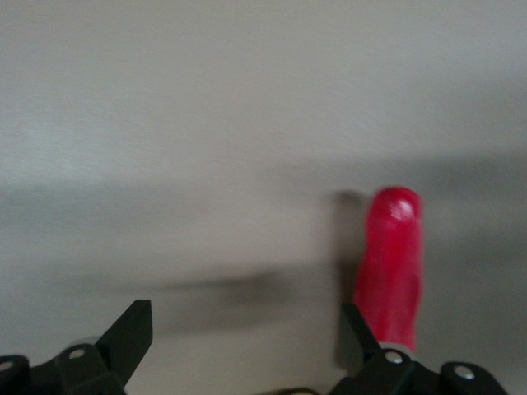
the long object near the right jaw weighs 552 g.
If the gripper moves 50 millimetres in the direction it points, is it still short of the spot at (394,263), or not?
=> No
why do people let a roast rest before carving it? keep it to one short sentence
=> resting helps the meat hold on to its juices when it's cut.
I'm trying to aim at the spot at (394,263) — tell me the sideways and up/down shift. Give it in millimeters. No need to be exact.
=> Shift 84 millimetres right and 24 millimetres up.
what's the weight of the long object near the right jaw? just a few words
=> 552 g
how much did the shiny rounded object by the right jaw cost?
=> can't tell from the photo
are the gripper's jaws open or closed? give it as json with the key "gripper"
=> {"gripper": "open"}
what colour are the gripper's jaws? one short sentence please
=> the gripper's jaws are black.
